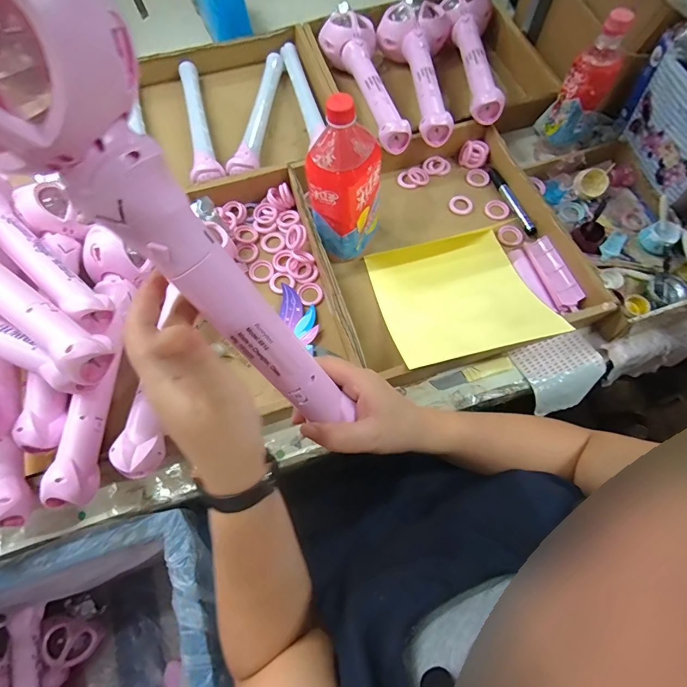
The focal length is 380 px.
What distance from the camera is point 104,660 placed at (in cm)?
72.1

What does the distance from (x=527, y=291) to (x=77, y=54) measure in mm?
539

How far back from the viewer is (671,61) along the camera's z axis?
50.3 cm

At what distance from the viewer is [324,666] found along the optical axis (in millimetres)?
268

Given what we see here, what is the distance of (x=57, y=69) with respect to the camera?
0.141 m

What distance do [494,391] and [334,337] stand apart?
22.7cm

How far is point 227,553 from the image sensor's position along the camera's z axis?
27.3 cm

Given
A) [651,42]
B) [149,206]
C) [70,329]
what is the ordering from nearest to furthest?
[149,206], [70,329], [651,42]

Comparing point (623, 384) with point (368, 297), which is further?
point (623, 384)

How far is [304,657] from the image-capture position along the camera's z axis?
0.891 ft

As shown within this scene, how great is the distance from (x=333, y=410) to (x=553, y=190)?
548 millimetres

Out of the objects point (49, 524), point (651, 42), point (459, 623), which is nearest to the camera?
point (459, 623)

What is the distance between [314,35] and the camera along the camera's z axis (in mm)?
706

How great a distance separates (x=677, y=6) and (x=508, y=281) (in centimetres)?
37.2

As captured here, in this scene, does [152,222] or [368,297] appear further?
[368,297]

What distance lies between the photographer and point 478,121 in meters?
0.615

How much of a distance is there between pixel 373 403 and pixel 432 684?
17.4 centimetres

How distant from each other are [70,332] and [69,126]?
0.266 meters

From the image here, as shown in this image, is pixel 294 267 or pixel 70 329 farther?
pixel 294 267

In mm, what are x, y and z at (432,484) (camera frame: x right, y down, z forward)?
(105, 167, 452)

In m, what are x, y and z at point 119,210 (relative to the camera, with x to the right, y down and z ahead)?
(-0.107, -0.064, 0.183)

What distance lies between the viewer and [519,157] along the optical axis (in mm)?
692

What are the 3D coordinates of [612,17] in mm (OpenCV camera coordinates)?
(335, -405, 474)
